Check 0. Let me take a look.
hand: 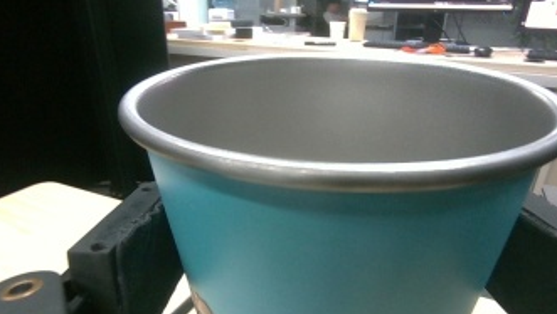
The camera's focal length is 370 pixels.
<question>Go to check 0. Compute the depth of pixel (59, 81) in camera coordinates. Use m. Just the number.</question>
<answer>1.33</answer>
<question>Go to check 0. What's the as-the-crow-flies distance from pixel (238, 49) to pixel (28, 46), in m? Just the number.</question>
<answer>0.74</answer>
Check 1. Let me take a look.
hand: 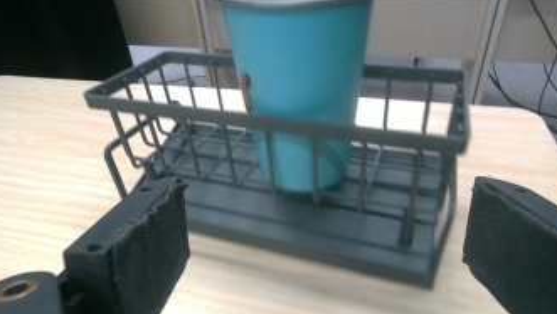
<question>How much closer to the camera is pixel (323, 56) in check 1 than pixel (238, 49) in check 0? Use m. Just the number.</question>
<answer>1.40</answer>
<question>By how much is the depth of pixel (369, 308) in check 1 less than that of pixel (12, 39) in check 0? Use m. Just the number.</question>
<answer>0.93</answer>
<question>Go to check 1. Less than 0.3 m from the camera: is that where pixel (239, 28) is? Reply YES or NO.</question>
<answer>YES</answer>
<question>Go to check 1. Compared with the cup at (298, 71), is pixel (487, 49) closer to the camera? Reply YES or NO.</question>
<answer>NO</answer>
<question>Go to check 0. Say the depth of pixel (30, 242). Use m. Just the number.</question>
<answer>0.45</answer>
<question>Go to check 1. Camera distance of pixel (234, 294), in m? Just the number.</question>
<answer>0.23</answer>
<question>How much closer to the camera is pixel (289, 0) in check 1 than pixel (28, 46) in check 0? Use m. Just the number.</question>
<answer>1.03</answer>
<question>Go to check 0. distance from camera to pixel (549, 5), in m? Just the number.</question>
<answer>1.36</answer>
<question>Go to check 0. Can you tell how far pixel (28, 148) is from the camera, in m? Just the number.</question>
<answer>1.24</answer>
